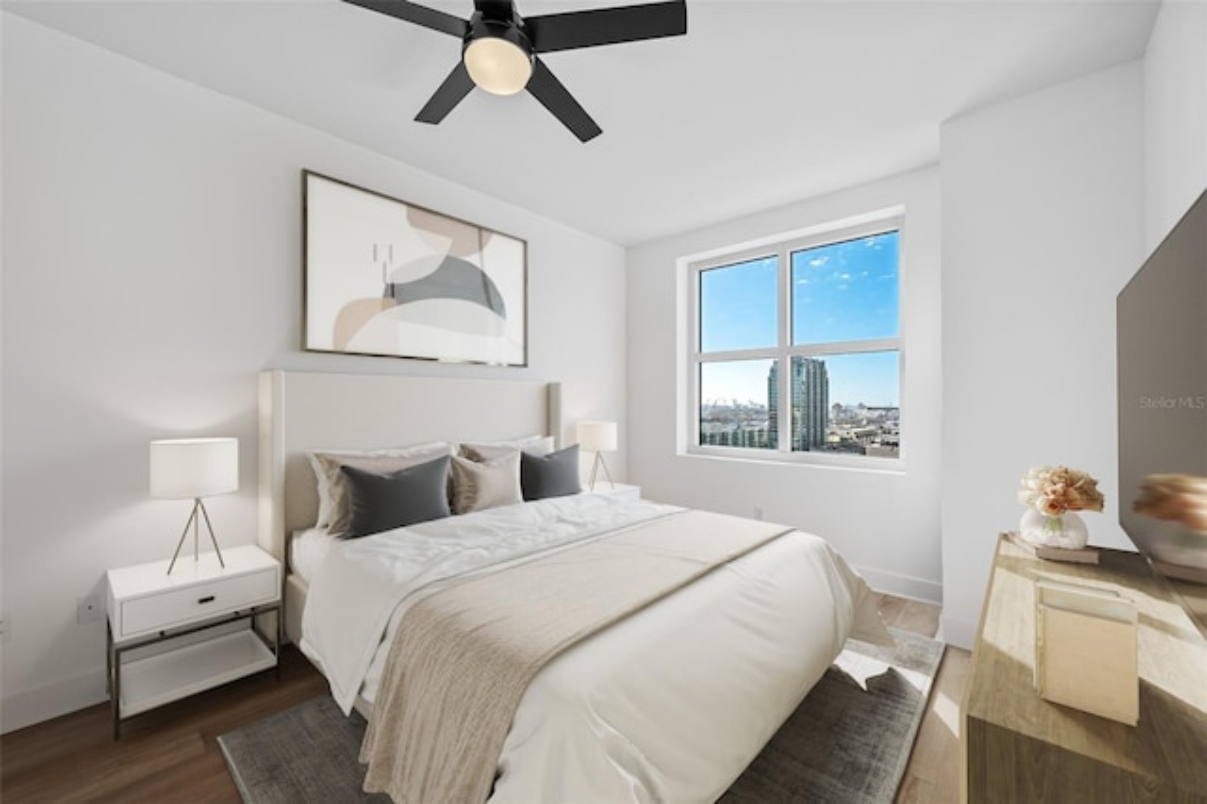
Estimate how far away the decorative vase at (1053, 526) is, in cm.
174.8
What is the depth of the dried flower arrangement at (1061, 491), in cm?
175.0
